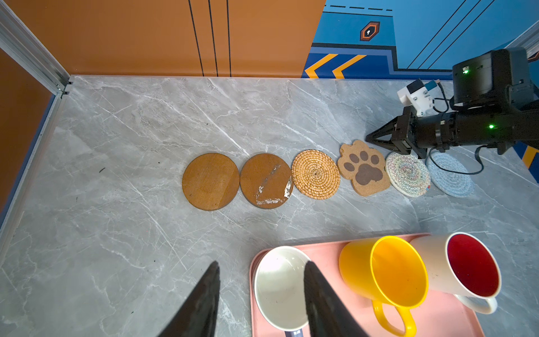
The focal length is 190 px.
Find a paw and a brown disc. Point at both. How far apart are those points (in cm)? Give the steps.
Paw: at (360, 163), depth ≈ 42.5 cm
Brown disc: at (210, 180), depth ≈ 36.5 cm
Gap in the image plane ≈ 32.2 cm
Depth gap = 42.5 - 36.5 = 6.0 cm
Straight-line distance = √(gap in the image plane² + depth gap²) = √(32.2² + 6.0²) = 32.8 cm
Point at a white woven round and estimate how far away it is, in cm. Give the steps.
Position in the image: (407, 170)
Edge pixels: (385, 165), (429, 185)
Apparent span = √((429 - 385)² + (185 - 165)²) = 48 px
True span ≈ 10.3 cm
Distance from the camera = focal length × true span / apparent span = 190 × 10.3 / 48 = 40.8 cm
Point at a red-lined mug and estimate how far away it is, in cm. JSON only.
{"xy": [463, 269], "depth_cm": 31.7}
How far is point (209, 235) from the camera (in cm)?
33.8
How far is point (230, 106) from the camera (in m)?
0.457
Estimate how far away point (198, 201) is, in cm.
34.8
